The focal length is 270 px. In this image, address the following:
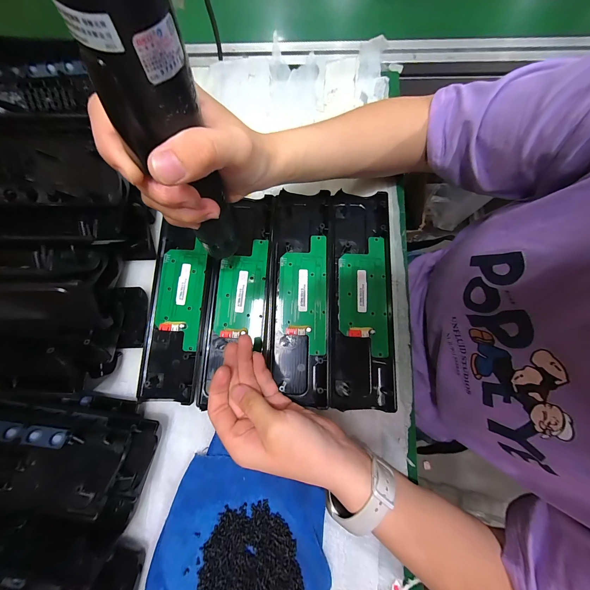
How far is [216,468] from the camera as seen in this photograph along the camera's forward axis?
0.278m

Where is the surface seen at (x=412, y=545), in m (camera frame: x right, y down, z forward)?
(0.097, 0.208, 0.222)

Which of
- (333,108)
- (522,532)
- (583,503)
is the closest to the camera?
(583,503)

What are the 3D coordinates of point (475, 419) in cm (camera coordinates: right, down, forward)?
(17.4, 12.1, 25.9)

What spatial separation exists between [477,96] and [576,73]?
0.064 m

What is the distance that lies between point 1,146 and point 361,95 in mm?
411

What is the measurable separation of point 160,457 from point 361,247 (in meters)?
0.324

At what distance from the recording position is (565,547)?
206mm

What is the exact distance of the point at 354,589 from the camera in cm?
25.9

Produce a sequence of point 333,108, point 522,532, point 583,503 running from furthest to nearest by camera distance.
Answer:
point 333,108 > point 522,532 > point 583,503

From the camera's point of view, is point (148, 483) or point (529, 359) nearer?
point (529, 359)

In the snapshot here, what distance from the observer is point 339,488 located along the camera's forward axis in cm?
20.6

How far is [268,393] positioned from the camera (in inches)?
9.92

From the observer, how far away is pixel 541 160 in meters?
0.209

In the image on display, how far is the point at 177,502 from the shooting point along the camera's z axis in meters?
0.269

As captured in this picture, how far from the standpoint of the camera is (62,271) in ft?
0.788

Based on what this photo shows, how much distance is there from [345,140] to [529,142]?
5.62 inches

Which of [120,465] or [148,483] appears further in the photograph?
[148,483]

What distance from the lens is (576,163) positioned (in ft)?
0.639

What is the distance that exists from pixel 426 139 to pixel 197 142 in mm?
249

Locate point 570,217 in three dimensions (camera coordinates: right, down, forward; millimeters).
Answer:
(194, -54, 188)

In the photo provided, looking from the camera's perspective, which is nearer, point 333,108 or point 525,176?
point 525,176

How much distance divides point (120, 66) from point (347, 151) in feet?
0.615
